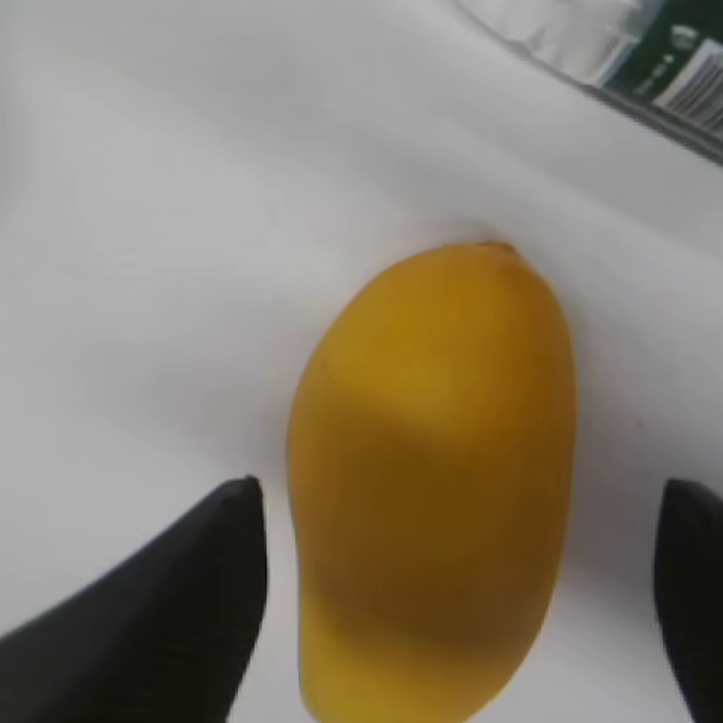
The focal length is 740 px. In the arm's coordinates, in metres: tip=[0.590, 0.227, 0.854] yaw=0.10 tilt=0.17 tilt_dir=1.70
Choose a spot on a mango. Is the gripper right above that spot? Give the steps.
Mango: pixel (437, 482)
Spot straight below the gripper: (456, 467)
Error right in the image ≈ -0.003 m
Error up in the image ≈ -0.004 m
Image right, in the arm's axes = (cos(yaw), sin(yaw)) = (cos(0.10), sin(0.10)) = (0.995, 0.100)
Image up, in the arm's axes = (-sin(yaw), cos(yaw)) = (-0.100, 0.995)
Move = error right * image right + error up * image up = -0.003 * (0.995, 0.100) + (-0.004) * (-0.100, 0.995) = (-0.003, -0.004) m
Target = tip + move = (0.590, 0.227) + (-0.003, -0.004) = (0.587, 0.223) m
Distance to move = sqrt((-0.003)^2 + (-0.004)^2) = 0.005 m
Lined up (within 0.02 m)? 0.005 < 0.02, so yes
